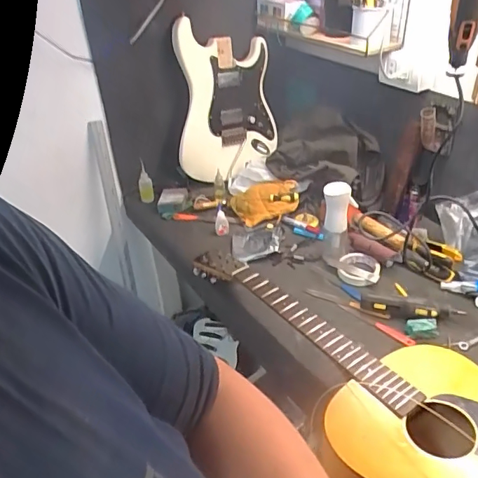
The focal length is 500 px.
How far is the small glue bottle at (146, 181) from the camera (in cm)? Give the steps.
Endpoints: (141, 159), (146, 203)
Physical size ≈ 12.6 cm
Size in the image = √((146 - 141)² + (203 - 159)²) = 44 px
Distance = focal length · physical size / size in the image = 500 · 12.6 / 44 = 143.2 cm
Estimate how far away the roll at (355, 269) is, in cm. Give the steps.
Endpoints: (336, 269), (380, 269)
Physical size ≈ 10.0 cm
Size in the image = 380 - 336 = 44 px
Distance = focal length · physical size / size in the image = 500 · 10.0 / 44 = 113.6 cm
